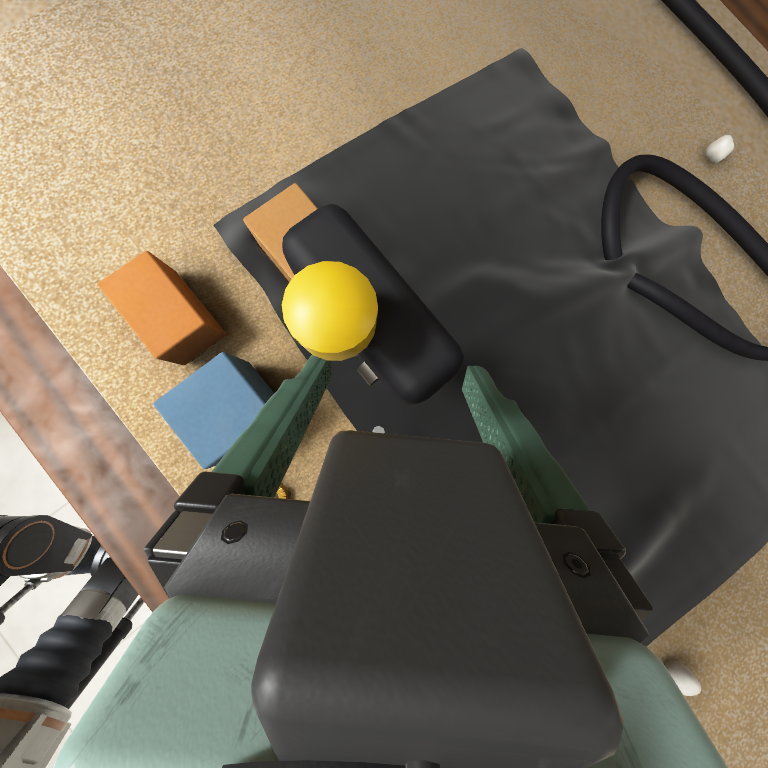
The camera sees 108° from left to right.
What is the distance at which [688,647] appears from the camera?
322 millimetres

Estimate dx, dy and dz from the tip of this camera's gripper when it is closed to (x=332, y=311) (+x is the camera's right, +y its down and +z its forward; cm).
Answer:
(-1.9, -0.7, -11.4)

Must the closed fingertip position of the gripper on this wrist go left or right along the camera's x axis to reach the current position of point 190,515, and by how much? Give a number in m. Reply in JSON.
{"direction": "left", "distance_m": 0.054}

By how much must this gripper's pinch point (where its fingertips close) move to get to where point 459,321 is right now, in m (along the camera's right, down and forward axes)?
(0.085, -0.070, 0.173)

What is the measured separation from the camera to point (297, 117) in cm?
35.5

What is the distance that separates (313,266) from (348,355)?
2.0cm

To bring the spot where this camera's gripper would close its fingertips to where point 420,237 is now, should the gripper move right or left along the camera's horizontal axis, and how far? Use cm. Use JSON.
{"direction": "right", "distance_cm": 3.8}

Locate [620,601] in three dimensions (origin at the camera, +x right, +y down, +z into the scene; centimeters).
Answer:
(4.2, 3.8, 4.9)

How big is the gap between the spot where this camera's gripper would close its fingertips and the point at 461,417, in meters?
0.189

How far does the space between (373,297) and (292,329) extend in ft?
0.059

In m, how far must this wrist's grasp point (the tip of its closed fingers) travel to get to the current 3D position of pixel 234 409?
0.176

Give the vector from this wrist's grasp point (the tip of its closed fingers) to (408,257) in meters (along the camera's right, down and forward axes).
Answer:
(0.022, -0.151, 0.177)

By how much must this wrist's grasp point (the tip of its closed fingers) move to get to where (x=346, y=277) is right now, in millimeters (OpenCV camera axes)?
(-16, -14, -113)

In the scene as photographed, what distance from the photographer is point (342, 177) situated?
0.350 meters

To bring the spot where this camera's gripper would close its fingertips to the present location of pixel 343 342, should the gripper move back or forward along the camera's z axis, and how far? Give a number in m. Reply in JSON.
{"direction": "back", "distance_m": 0.112}

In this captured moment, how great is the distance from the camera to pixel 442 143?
363 mm

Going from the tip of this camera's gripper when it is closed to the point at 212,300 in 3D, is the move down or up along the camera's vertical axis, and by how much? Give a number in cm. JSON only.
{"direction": "up", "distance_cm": 9.1}

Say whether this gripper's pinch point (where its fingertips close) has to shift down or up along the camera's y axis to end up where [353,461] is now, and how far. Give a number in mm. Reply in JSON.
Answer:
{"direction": "down", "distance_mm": 20}

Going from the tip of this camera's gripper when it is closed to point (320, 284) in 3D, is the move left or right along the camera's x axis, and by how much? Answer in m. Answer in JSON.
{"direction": "left", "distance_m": 0.021}

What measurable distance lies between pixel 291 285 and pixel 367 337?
0.74 inches
